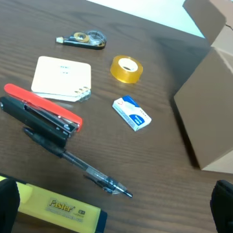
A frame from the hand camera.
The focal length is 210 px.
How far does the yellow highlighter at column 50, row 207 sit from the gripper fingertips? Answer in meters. 0.120 metres
